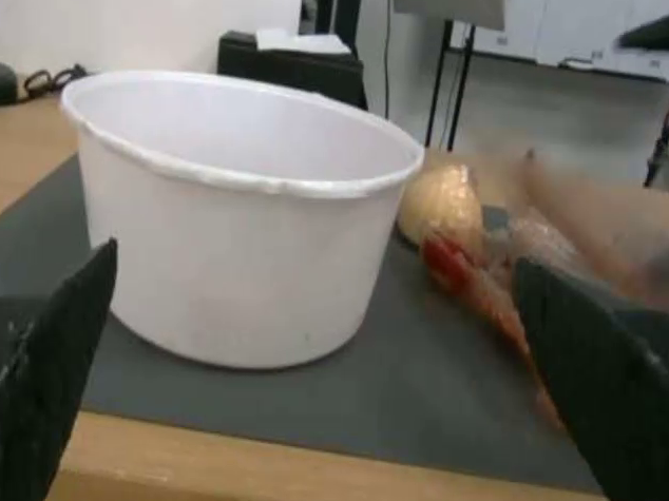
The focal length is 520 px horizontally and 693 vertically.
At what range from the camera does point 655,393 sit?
0.300 feet

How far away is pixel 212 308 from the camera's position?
25.6 centimetres

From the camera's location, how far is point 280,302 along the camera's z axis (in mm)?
262

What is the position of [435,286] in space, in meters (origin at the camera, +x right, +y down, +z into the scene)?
(0.078, 0.021, 0.413)

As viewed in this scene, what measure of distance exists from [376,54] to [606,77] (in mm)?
1297

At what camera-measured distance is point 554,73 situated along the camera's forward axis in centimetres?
305.4

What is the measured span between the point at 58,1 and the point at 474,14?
144.8 cm

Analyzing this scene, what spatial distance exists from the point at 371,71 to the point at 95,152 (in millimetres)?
2810

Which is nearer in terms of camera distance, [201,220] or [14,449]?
[14,449]

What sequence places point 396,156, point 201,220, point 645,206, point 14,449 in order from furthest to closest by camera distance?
1. point 645,206
2. point 396,156
3. point 201,220
4. point 14,449

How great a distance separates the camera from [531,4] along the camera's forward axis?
9.204 ft

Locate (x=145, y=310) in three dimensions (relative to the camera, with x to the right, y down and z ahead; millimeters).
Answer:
(-102, 24, 265)

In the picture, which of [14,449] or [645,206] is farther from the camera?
[645,206]

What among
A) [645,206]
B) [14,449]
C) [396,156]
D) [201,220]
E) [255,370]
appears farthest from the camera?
[645,206]

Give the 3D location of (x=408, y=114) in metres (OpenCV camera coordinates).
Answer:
(0.421, -0.593, 3.064)

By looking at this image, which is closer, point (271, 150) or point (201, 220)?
point (201, 220)

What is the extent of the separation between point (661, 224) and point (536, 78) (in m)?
2.548

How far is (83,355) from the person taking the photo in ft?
0.343

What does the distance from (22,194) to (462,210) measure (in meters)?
0.379

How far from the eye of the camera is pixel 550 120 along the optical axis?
3138 mm

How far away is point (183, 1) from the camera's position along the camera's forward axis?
2.536ft

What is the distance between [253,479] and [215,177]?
0.339 feet

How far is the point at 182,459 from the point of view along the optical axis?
0.225 metres
